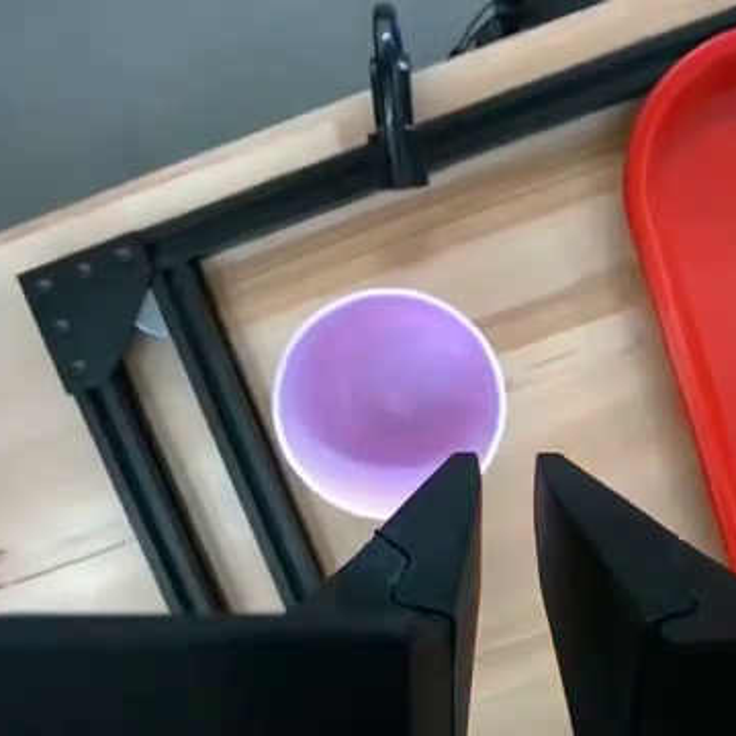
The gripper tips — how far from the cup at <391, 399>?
22.3 centimetres
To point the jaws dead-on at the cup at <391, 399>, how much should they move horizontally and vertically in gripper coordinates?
4.2 centimetres left and 6.9 centimetres down
